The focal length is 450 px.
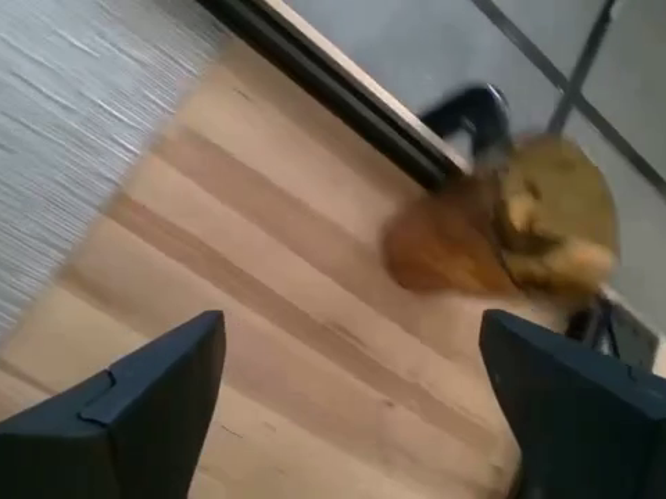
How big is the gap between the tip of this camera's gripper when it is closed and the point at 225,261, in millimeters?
167

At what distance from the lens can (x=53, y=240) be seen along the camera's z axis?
22.5 centimetres

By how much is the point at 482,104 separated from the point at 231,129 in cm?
17.1

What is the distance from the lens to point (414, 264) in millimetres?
291

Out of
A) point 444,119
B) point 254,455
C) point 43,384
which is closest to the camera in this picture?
point 43,384

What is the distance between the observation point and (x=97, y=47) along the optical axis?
24.8 centimetres

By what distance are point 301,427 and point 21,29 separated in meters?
0.269

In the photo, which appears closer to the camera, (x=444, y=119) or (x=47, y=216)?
(x=47, y=216)

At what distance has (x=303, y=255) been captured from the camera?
0.282 meters

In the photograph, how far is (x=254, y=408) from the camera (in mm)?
255

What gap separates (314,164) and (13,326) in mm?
191

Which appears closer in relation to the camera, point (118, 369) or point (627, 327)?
point (118, 369)

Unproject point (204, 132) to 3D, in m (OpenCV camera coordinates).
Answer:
(-0.077, -0.070, 0.268)

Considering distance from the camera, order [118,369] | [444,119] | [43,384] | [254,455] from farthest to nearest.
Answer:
[444,119]
[254,455]
[43,384]
[118,369]

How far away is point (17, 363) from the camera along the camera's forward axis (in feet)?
0.690

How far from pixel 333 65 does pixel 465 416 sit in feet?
0.842

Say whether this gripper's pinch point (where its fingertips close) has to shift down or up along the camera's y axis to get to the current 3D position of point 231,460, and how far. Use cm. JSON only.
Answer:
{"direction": "down", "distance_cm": 9.8}

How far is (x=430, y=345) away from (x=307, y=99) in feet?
0.617

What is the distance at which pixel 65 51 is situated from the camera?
0.241 metres

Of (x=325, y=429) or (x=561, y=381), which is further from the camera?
(x=325, y=429)

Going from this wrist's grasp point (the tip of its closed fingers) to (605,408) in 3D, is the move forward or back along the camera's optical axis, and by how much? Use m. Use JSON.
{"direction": "back", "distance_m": 0.040}

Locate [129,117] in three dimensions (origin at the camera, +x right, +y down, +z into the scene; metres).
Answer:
(-0.115, -0.075, 0.250)

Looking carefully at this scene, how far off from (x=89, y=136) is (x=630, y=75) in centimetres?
216.5

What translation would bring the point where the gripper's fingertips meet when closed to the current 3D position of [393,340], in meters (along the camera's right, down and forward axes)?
(0.033, 0.041, 0.191)

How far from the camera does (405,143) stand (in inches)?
12.35

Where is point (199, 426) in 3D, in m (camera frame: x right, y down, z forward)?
(-0.026, 0.035, 0.087)

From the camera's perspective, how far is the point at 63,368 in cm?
21.8
